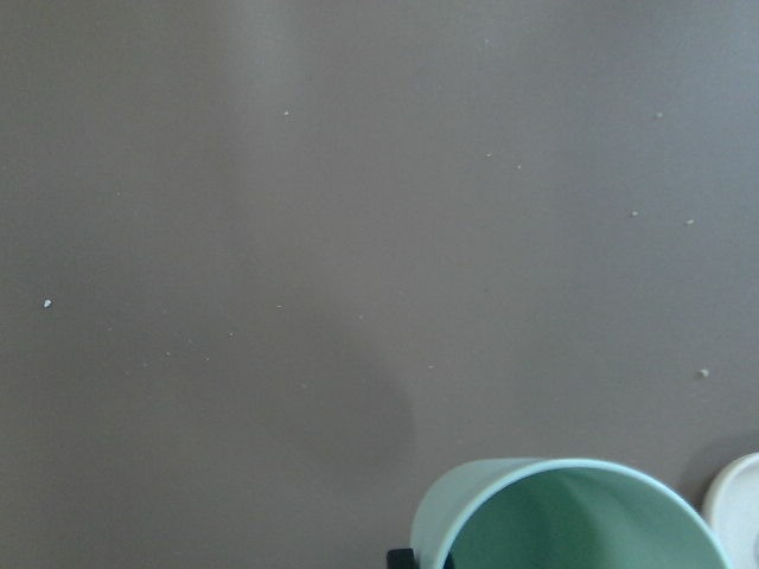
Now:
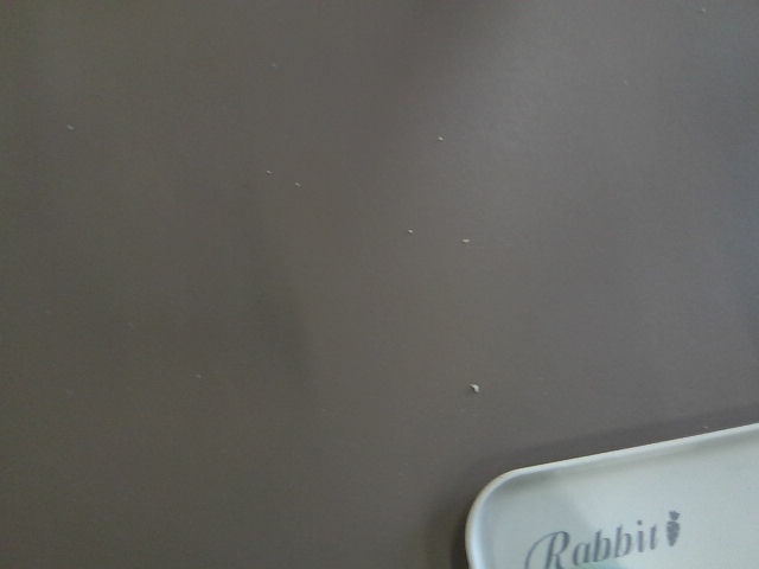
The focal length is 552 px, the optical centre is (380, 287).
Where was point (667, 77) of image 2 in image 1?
out of view
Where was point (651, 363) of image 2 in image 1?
out of view
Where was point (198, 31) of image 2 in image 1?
out of view
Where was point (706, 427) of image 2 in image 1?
out of view
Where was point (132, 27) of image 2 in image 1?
out of view
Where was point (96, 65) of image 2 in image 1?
out of view
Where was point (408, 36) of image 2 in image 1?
out of view
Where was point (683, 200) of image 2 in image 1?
out of view
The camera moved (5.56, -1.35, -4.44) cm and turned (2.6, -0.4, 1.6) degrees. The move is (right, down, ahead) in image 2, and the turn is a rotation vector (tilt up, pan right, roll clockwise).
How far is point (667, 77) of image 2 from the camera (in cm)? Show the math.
In image 1: out of view, so can't triangulate
Depth ≈ 37.1 cm
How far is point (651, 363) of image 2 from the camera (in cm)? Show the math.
In image 1: out of view, so can't triangulate
Depth ≈ 33.0 cm
